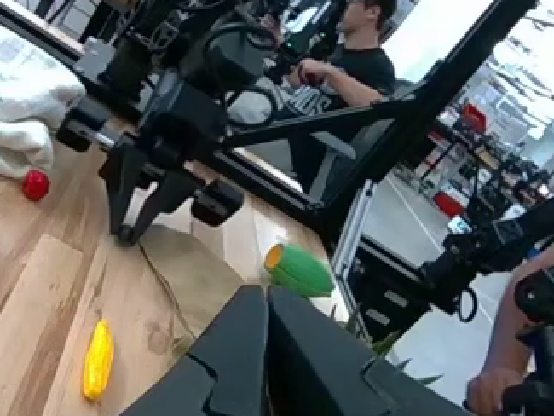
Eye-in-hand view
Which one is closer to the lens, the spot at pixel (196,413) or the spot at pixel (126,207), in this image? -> the spot at pixel (196,413)
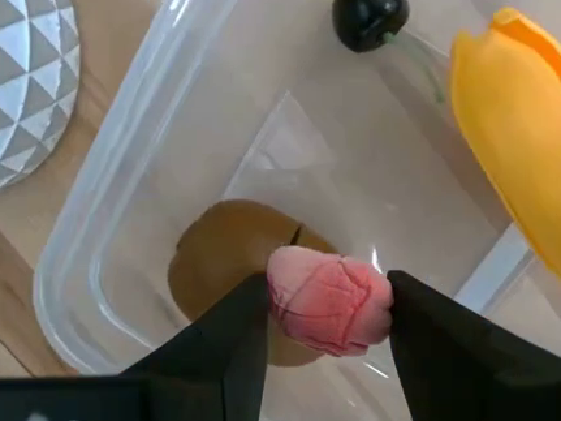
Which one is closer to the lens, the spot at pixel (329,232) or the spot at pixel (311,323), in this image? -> the spot at pixel (311,323)
